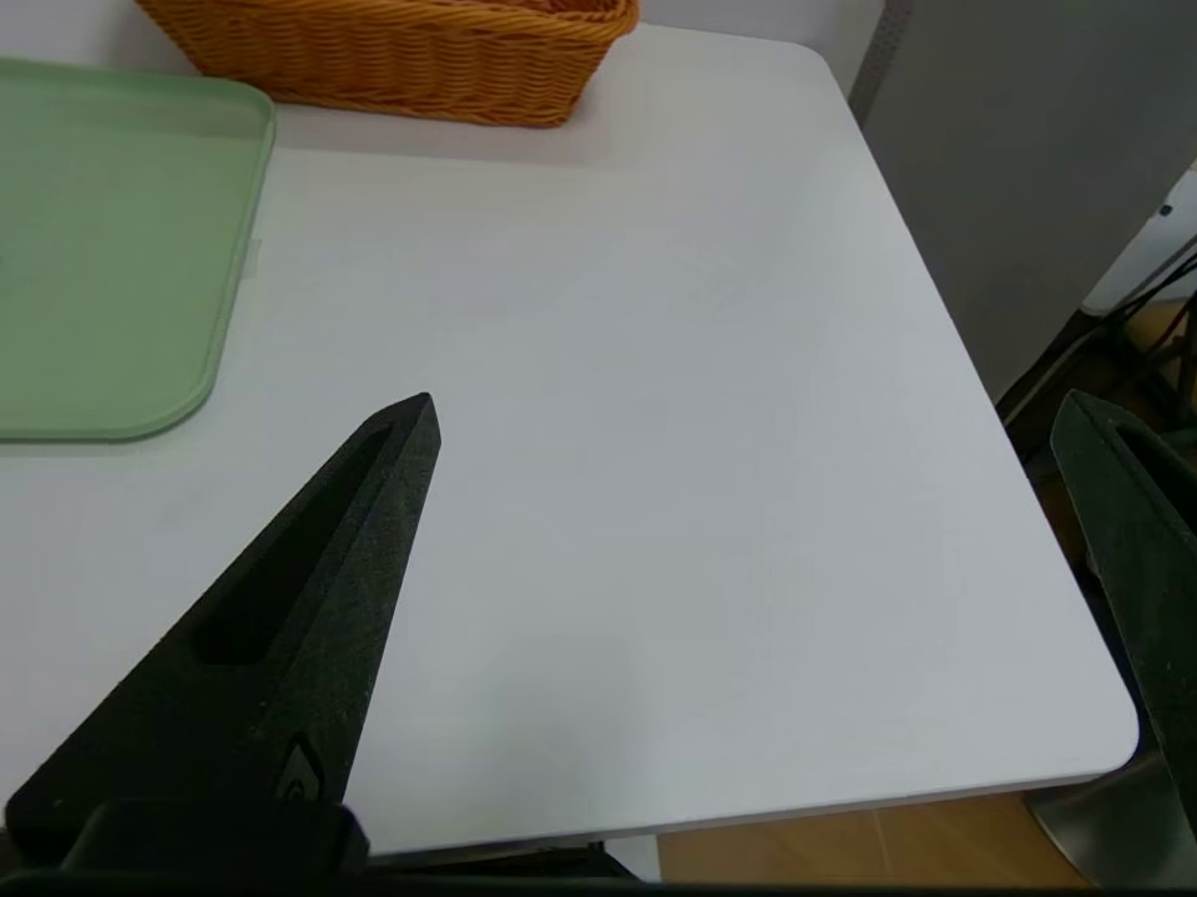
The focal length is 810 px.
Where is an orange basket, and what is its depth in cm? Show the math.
Location: (392, 49)
Edges: (193, 64), (600, 64)
Size in the image = 600 - 193 = 407 px
True size: about 23.7 cm
Depth = focal length * true size / size in the image = 810 * 23.7 / 407 = 47.2 cm
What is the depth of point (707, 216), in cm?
51.0
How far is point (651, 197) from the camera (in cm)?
51.1
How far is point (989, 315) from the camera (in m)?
1.00
